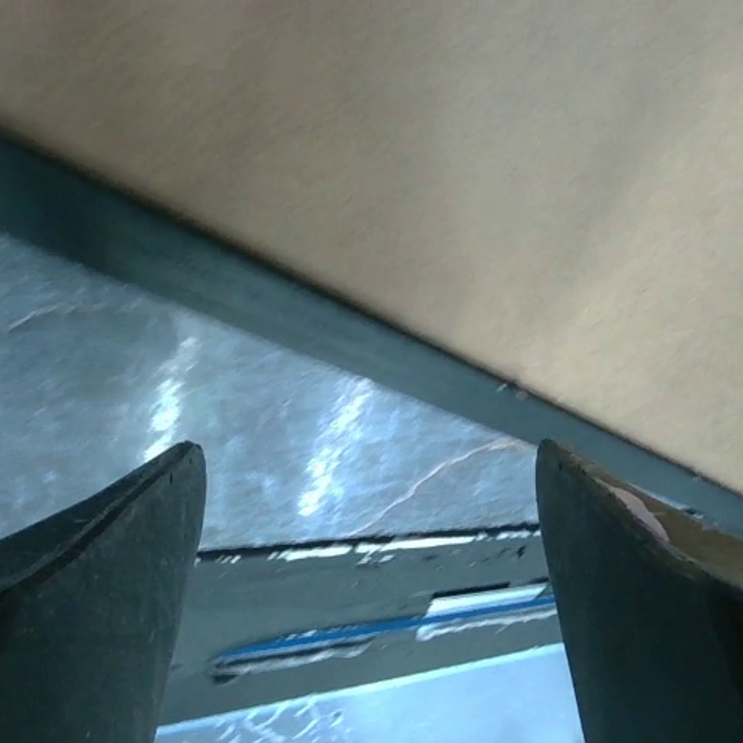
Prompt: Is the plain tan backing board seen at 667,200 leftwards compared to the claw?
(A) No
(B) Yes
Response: A

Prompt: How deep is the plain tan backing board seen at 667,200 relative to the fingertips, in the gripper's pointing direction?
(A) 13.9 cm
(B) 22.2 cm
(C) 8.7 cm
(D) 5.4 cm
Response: D

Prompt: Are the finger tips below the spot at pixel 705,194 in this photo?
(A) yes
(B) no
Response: A

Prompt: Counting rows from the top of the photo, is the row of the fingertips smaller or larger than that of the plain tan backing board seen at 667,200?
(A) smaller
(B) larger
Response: B

